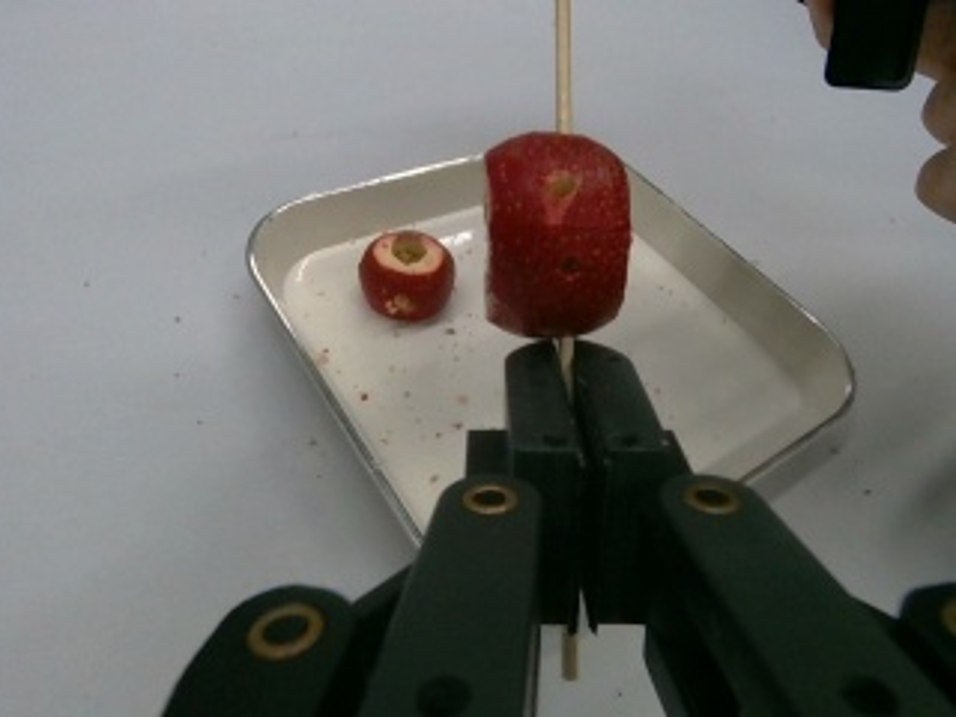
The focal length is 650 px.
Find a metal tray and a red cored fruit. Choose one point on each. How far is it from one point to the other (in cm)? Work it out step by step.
Metal tray: pixel (745, 368), depth ≈ 21.3 cm
Red cored fruit: pixel (404, 264), depth ≈ 19.6 cm
Difference in the image plane ≈ 11.5 cm
Depth difference = 21.3 - 19.6 = 1.7 cm
Straight-line distance = sqrt(difference in the image plane^2 + depth difference^2) = sqrt(11.5^2 + 1.7^2) = 11.6 cm
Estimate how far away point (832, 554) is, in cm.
17.5
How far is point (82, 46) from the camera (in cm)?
28.9
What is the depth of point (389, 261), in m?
0.194
